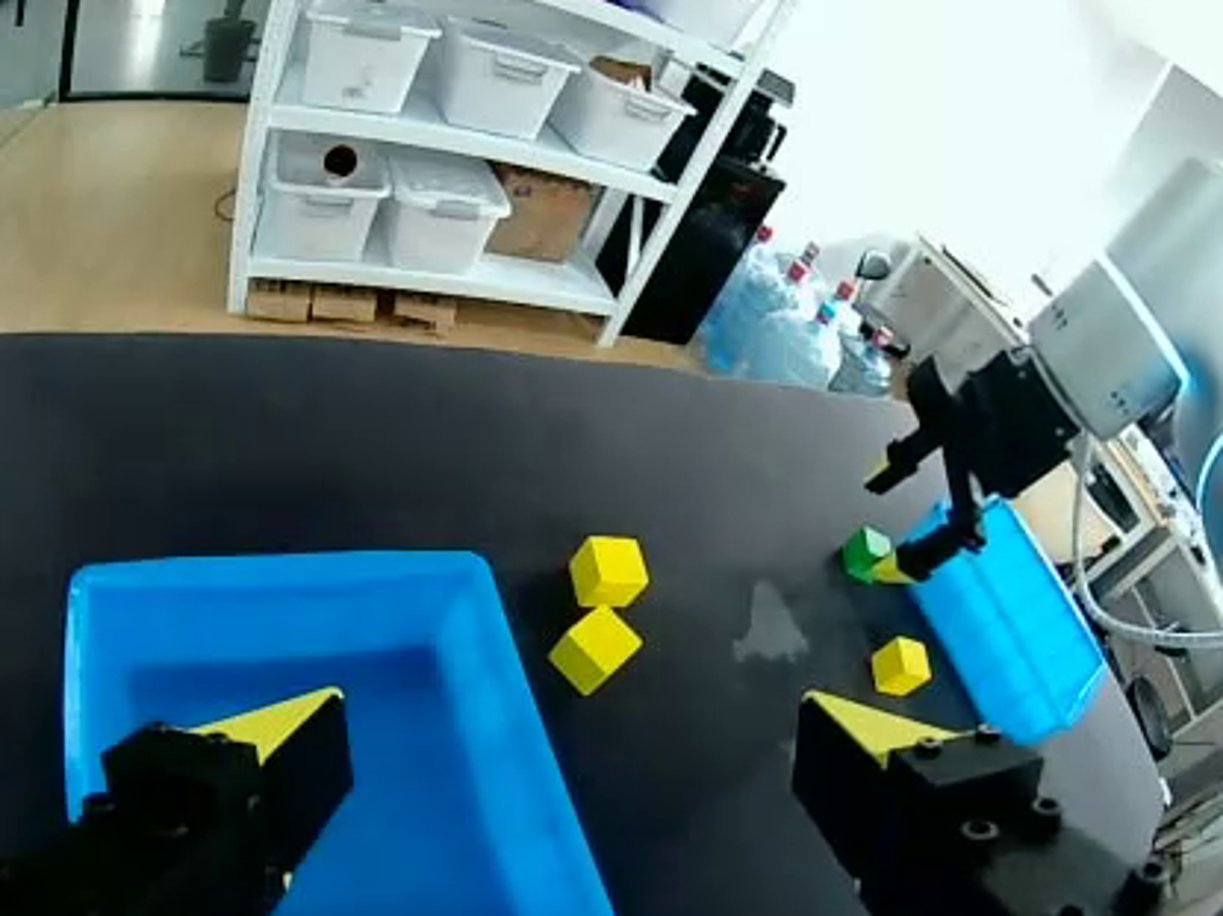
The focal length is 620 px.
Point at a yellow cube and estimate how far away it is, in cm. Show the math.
Pixel: (596, 640)
Endpoints: (565, 677), (624, 619)
Size in the image = √((624 − 565)² + (677 − 619)²) = 83 px
Physical size ≈ 4.2 cm
Depth = focal length × physical size ÷ size in the image = 620 × 4.2 ÷ 83 = 31.4 cm
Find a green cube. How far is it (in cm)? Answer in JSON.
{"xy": [867, 549], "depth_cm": 44.8}
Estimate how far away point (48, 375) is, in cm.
28.6
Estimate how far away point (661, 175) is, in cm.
156.1
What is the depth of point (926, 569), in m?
0.369
